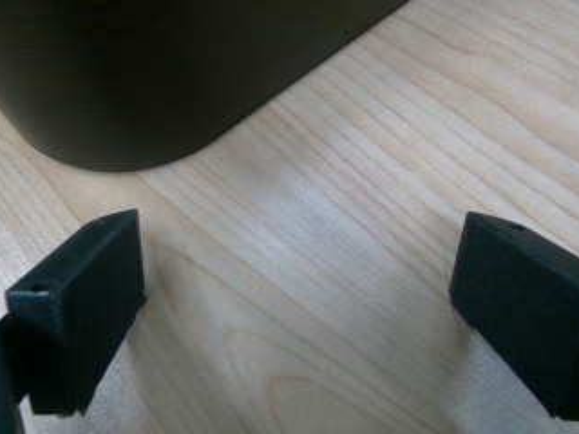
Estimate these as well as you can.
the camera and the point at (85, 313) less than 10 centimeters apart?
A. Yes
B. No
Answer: A
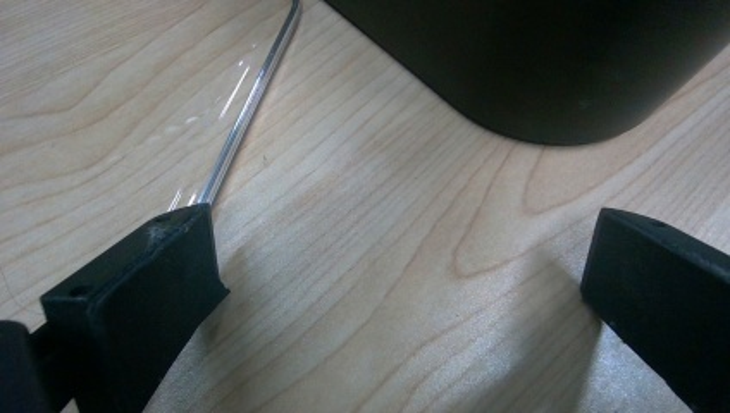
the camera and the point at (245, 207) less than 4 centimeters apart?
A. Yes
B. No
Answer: B
